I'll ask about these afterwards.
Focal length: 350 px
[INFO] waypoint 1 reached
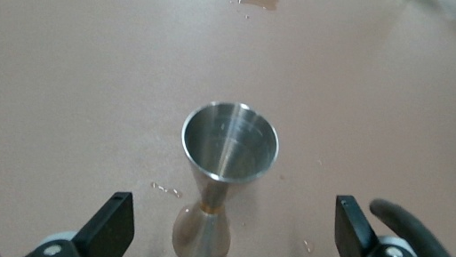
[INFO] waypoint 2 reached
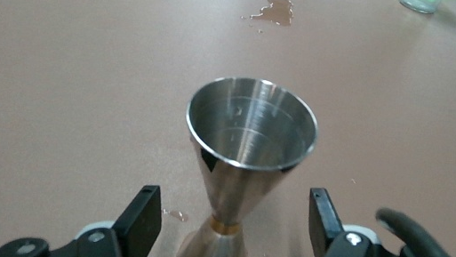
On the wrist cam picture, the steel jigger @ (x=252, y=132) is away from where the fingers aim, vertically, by 43 mm up.
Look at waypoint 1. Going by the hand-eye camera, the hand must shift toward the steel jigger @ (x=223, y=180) up.
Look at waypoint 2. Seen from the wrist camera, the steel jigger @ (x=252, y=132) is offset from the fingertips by 9 mm to the right.
